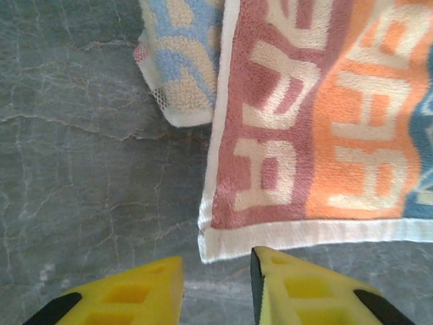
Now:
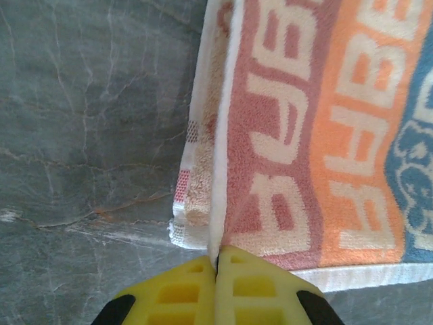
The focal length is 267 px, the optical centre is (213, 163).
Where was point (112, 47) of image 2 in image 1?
[24, 169]
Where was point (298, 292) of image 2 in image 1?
on the gripper
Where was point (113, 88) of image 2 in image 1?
[30, 206]
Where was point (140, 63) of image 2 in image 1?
[54, 179]
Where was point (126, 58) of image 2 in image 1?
[39, 176]
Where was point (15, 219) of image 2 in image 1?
out of view
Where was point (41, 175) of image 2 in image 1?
out of view
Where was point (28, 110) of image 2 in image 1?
out of view
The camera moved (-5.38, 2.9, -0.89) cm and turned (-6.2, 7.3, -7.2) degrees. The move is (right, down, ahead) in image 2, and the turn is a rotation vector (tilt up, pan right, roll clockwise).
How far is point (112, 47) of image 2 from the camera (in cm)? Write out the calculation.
Match in image 1: (24, 169)
Lens distortion: small
Without the rotation = (24, 169) rotated by (6.2, -7.3, 7.2) degrees = (-32, 110)
Shift in x = -32 − 112 = -144 px
Pixels from centre = -32 − 213 = -245 px
Depth = (focal length × move right − pixels from centre × move ahead) / shift = (267 × (-5.38) − (-245) × (-0.89)) / (-144) = (-1436.46 − 218.05) / (-144) = -1654.51 / (-144) = 11.5 cm
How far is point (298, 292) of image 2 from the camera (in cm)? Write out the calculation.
Match in image 1: it moves with the camera, so can't triangulate
Estimated depth ≈ 6.2 cm
